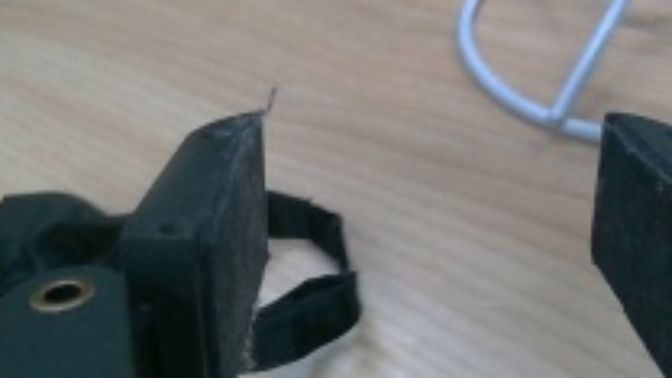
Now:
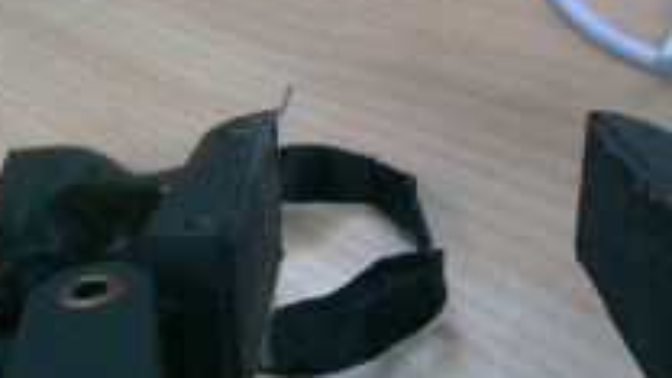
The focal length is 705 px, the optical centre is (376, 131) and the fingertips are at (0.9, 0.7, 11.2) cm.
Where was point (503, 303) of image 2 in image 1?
[411, 317]
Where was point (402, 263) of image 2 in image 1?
[324, 283]
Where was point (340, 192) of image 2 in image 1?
[283, 229]
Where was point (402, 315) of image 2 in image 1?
[323, 324]
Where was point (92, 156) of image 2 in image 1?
[74, 200]
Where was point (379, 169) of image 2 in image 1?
[313, 210]
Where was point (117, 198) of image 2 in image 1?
[95, 236]
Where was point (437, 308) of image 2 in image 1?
[353, 320]
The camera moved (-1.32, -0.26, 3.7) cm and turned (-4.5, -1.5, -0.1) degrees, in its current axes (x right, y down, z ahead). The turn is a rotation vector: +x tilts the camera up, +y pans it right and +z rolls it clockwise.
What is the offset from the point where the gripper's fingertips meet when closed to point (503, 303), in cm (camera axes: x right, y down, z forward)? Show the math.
In image 1: (411, 317)
Lens distortion: small
With the camera's turn undone = (411, 317) rotated by (4.5, 1.5, 0.1) degrees = (428, 259)
Parallax in x = 428 - 503 = -75 px
Pixels from centre = 428 - 376 = 52 px
Depth = (focal length * move right - pixels from centre * move ahead) / parallax = (705 * (-1.32) - 52 * 3.7) / (-75) = (-930.6 - 192.4) / (-75) = -1123 / (-75) = 15.0 cm
Right of the camera = (x - centre x) * depth / focal length = (503 - 376) * 15.0 / 705 = 2.7 cm
Down from the camera = (y - centre y) * depth / focal length = (303 - 131) * 15.0 / 705 = 3.7 cm
Offset = (right, down, depth) - fingertips = (2.7, 3.7, 15.0) - (0.9, 0.7, 11.2) = (1.8, 3.0, 3.8) cm
Between the fingers? no
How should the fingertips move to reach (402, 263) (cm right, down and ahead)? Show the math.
In image 1: (324, 283)
Lens distortion: small
With the camera's turn undone = (324, 283) rotated by (4.5, 1.5, 0.1) degrees = (343, 226)
Parallax in x = 343 - 402 = -59 px
Pixels from centre = 343 - 376 = -33 px
Depth = (focal length * move right - pixels from centre * move ahead) / parallax = (705 * (-1.32) - (-33) * 3.7) / (-59) = (-930.6 - (-122.1)) / (-59) = -808.5 / (-59) = 13.7 cm
Right of the camera = (x - centre x) * depth / focal length = (402 - 376) * 13.7 / 705 = 0.5 cm
Down from the camera = (y - centre y) * depth / focal length = (263 - 131) * 13.7 / 705 = 2.6 cm
Offset = (right, down, depth) - fingertips = (0.5, 2.6, 13.7) - (0.9, 0.7, 11.2) = (-0.4, 1.9, 2.5) cm
Between the fingers? no
